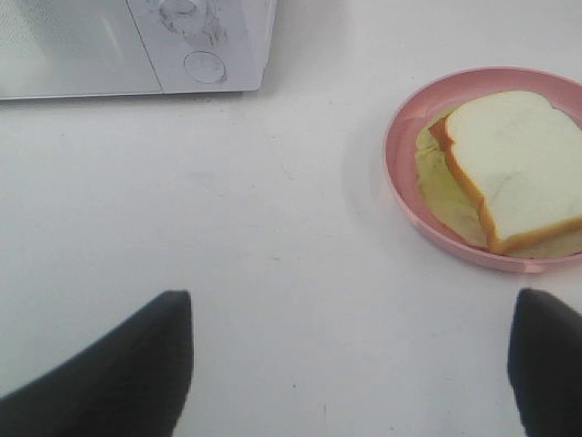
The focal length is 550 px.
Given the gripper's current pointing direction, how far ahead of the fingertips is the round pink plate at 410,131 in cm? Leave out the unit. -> 36.1
